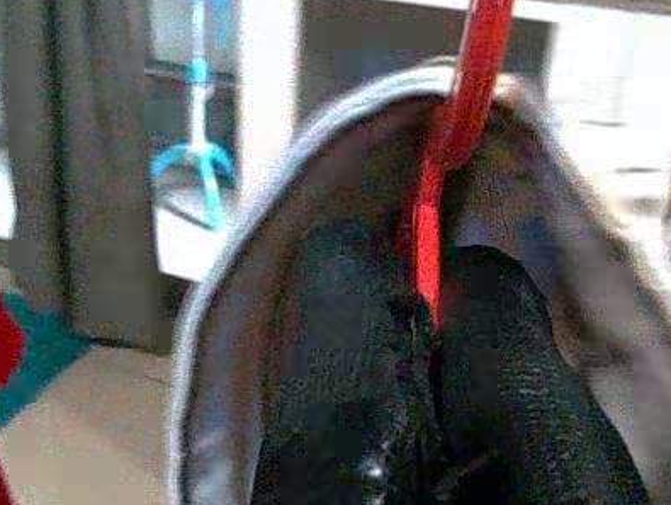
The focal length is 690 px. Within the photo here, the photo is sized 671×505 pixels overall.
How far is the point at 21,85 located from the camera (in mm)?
1096

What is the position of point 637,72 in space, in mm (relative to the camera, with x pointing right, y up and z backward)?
(252, 150, -557)

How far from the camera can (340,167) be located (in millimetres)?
95

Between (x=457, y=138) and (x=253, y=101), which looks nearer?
(x=457, y=138)

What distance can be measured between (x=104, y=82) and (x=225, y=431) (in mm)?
1092

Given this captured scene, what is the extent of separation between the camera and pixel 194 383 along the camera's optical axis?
0.113m

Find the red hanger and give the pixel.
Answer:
[484,9]

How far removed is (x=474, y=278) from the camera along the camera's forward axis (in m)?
0.078

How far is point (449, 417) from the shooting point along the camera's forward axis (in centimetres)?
6.5

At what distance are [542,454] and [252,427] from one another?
0.069 metres

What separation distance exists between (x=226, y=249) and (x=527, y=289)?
4.4cm

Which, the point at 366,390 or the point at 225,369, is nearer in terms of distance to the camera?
the point at 366,390

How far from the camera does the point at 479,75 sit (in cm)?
7.7

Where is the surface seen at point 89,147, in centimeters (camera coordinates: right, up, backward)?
(-41.2, 17.6, -114.9)

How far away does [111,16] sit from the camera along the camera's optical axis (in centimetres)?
110.5

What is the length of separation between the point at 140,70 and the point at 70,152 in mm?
180

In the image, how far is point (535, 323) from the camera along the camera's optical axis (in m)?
0.072

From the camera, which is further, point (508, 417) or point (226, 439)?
point (226, 439)
